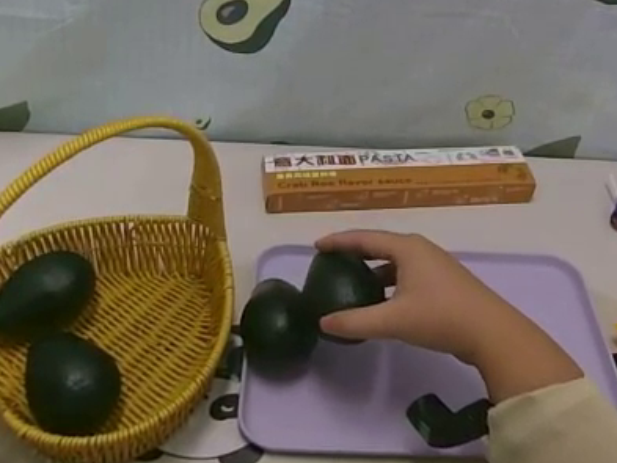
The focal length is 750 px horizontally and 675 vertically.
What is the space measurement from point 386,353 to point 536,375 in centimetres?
15.6

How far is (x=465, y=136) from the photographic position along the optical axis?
83.7 centimetres

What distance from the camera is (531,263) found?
72.6cm

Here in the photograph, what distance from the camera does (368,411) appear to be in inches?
23.49

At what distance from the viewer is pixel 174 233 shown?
0.665 meters

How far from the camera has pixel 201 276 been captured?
0.681 m

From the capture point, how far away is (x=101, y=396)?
0.552 meters

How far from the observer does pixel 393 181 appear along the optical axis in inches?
29.57

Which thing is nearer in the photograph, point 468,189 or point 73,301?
point 73,301

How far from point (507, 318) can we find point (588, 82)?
399mm

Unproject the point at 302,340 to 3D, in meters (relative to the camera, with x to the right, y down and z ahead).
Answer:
(-0.004, 0.091, 0.596)

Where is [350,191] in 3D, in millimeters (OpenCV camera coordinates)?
(41, -45, 737)

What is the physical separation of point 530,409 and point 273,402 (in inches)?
8.24

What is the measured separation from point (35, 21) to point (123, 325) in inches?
12.71

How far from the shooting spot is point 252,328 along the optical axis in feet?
1.972

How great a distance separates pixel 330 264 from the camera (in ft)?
1.937

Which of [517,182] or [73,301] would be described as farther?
[517,182]

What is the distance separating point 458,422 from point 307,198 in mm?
299

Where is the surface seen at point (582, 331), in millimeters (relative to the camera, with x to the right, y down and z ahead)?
(235, 94, 660)

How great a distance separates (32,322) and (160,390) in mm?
117
